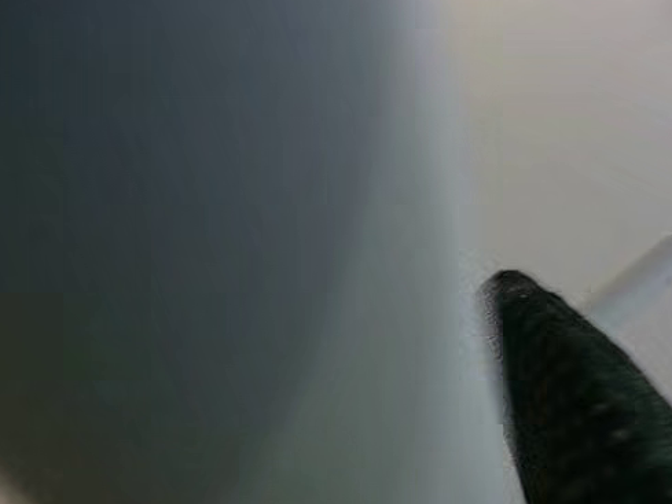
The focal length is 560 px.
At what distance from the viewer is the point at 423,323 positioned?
0.253 ft

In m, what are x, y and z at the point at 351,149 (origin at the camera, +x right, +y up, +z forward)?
(0.003, 0.021, 0.114)

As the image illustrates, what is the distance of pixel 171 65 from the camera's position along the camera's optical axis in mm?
54

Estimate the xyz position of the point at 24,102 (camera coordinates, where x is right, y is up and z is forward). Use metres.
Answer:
(-0.056, 0.027, 0.101)

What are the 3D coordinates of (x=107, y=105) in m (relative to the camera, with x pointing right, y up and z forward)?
(-0.042, 0.027, 0.105)

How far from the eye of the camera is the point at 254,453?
58mm

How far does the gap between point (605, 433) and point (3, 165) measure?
83 mm

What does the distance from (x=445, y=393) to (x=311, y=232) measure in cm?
2.9

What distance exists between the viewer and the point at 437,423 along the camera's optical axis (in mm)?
69

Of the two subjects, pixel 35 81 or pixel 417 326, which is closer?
pixel 417 326

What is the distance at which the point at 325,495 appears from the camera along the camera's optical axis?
0.059m

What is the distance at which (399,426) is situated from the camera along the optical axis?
0.211ft

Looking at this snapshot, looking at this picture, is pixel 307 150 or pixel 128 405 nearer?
pixel 128 405

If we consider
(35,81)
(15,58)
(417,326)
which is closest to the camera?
(15,58)

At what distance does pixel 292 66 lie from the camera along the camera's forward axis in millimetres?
70

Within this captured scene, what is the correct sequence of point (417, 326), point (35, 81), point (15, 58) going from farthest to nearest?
point (35, 81)
point (417, 326)
point (15, 58)

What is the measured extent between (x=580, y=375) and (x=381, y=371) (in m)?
0.027

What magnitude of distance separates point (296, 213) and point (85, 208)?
41 millimetres

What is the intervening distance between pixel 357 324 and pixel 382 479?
0.017m

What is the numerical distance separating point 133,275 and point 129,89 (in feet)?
0.203

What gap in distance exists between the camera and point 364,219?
0.350 ft

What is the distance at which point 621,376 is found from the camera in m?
0.069
